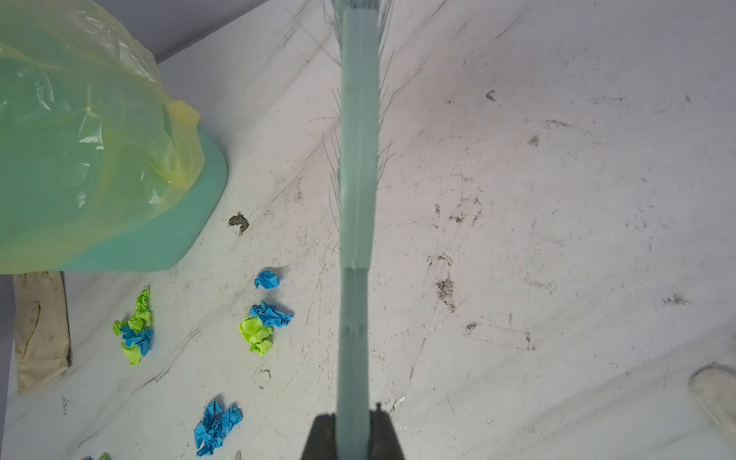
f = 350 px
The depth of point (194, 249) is 44 centimetres.
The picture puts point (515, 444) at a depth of 28 centimetres.
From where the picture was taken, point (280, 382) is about 36 centimetres away.
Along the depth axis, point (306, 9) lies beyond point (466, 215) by 11 centimetres.
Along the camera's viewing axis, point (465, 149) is 33 centimetres out.
